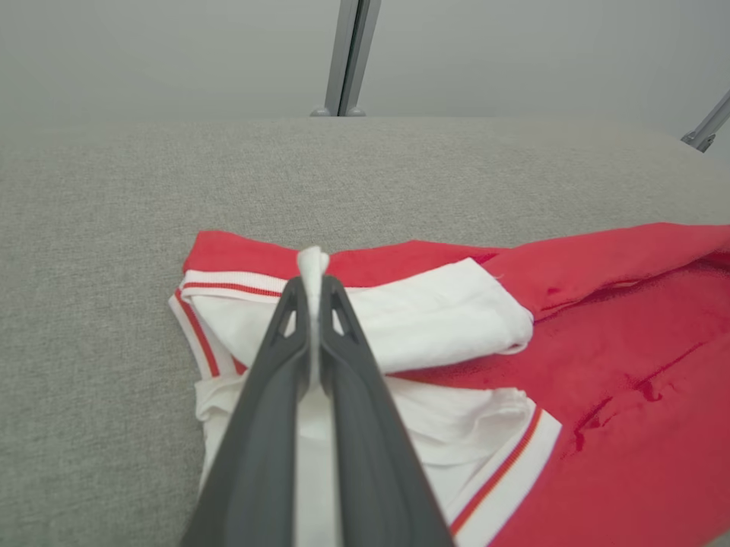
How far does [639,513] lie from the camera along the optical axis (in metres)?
0.157

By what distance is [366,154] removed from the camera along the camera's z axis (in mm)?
324

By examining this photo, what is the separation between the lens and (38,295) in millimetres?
169

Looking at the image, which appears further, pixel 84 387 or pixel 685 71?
pixel 685 71

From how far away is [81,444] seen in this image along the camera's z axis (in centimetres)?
13.5

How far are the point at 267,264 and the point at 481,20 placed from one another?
68.1 cm

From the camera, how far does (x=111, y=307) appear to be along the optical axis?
0.173 m

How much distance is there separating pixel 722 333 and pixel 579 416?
0.457 ft

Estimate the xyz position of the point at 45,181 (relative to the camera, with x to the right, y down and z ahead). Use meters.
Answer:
(-0.218, -0.063, 0.226)

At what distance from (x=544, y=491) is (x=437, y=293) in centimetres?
8.7

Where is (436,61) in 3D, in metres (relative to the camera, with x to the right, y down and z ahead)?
(0.128, -0.383, 0.672)

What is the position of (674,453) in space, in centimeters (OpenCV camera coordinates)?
(14.0, 8.2, 18.0)

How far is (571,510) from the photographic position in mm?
150

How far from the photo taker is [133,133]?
287 mm

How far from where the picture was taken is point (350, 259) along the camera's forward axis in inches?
8.63

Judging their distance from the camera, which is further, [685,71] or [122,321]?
[685,71]

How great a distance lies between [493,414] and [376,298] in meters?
0.069

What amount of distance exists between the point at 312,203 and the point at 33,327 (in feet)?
0.571

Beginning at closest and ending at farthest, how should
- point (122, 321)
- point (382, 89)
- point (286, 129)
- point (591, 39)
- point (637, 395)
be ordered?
point (122, 321) → point (637, 395) → point (286, 129) → point (382, 89) → point (591, 39)

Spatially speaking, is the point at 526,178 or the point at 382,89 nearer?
the point at 526,178

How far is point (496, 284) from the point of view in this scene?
0.164 meters

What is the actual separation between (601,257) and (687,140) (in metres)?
1.154

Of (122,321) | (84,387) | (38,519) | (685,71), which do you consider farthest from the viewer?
(685,71)
